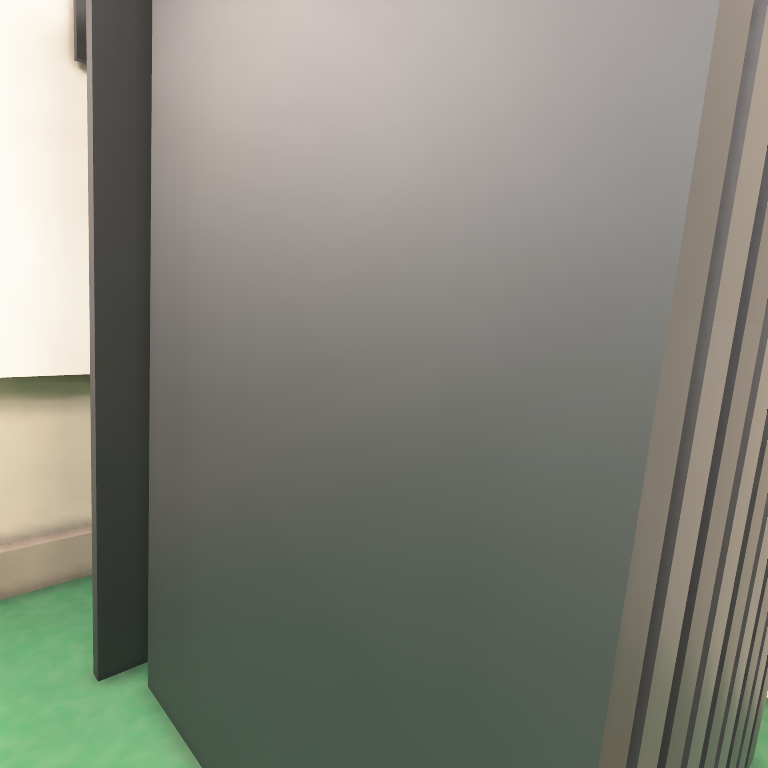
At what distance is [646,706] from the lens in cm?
44.7

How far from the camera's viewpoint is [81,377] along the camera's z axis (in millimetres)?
1389

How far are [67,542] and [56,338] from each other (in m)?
0.532

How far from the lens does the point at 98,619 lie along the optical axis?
104.2 centimetres

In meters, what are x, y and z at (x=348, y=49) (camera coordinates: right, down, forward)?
(-0.035, -0.332, 0.534)

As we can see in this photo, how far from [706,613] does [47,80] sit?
4.949ft

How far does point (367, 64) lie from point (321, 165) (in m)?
0.107

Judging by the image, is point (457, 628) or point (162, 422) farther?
point (162, 422)

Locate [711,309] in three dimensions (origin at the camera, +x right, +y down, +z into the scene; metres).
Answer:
(0.241, -0.055, 0.397)

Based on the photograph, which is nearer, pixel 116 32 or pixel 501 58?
pixel 501 58

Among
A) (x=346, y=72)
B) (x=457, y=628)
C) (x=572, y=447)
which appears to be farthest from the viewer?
(x=346, y=72)

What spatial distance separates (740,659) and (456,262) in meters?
0.682

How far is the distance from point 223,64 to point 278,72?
142mm

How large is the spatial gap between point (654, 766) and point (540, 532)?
0.940ft

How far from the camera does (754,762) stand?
38.90 inches

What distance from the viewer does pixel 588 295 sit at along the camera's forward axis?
371mm

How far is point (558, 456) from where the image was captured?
394 mm

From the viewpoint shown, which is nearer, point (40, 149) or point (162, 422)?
point (162, 422)

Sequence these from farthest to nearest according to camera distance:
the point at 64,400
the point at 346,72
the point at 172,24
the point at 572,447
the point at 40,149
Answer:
the point at 64,400 → the point at 40,149 → the point at 172,24 → the point at 346,72 → the point at 572,447

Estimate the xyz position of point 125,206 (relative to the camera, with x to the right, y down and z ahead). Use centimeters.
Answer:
(-45.8, -31.4, 95.4)

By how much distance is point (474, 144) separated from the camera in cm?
43.2

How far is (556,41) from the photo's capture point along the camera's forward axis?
377mm

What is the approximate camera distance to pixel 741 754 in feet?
2.878
